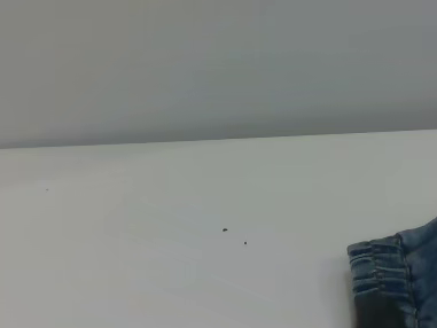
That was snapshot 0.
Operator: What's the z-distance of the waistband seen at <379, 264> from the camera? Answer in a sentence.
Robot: From where the picture was taken, the waistband seen at <379, 264> is about 17.3 in away.
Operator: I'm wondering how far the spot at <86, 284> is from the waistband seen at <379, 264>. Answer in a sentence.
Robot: The waistband seen at <379, 264> and the spot at <86, 284> sit about 7.7 in from each other.
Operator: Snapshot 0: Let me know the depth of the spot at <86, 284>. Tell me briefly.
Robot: The spot at <86, 284> is at a depth of 19.0 in.
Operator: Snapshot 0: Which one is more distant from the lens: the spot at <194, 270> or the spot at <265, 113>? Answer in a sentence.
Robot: Of the two, the spot at <194, 270> and the spot at <265, 113>, the farther is the spot at <265, 113>.
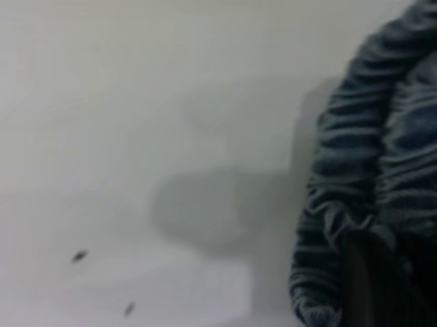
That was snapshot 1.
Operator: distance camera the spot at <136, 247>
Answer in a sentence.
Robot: The spot at <136, 247> lies at roughly 6.5 in from the camera.
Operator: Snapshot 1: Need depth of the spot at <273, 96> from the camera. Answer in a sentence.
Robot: Measured from the camera, the spot at <273, 96> is 7.3 in away.
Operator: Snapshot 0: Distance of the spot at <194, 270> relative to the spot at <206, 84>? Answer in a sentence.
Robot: The vector from the spot at <206, 84> to the spot at <194, 270> has a length of 8.1 in.
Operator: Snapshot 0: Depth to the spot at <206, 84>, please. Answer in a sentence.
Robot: By my estimate, the spot at <206, 84> is 24.7 in from the camera.
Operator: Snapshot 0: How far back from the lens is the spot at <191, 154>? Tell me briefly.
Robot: The spot at <191, 154> sits 24.5 in from the camera.
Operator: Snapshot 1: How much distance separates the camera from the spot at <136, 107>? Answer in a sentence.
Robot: The range from the camera to the spot at <136, 107> is 7.3 in.
